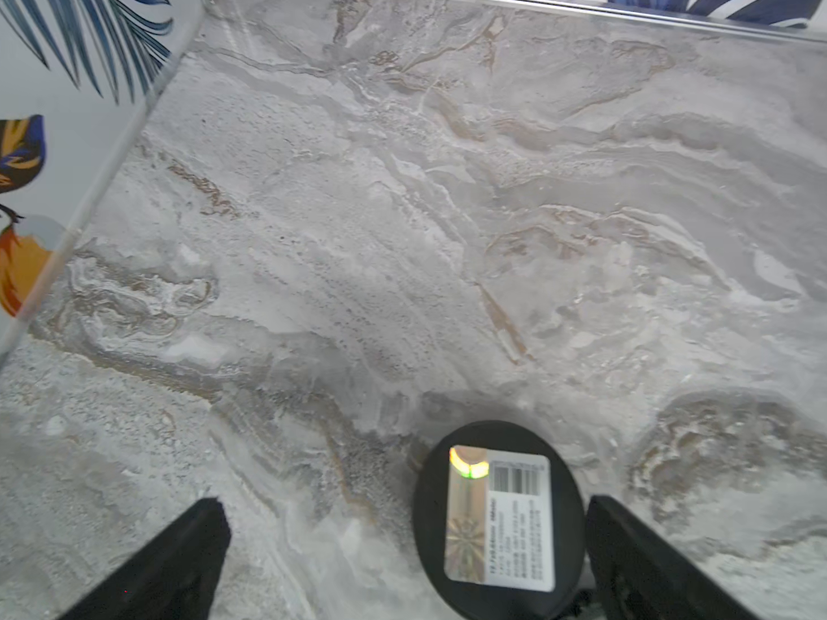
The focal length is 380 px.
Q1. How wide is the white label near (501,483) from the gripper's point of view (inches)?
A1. It's about 2.0 inches across.

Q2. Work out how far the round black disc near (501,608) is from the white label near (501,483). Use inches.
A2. Approximately 1.9 inches.

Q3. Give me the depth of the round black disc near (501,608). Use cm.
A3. The round black disc near (501,608) sits about 16.7 centimeters away.

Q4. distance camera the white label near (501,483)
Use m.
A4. 0.186 meters from the camera.

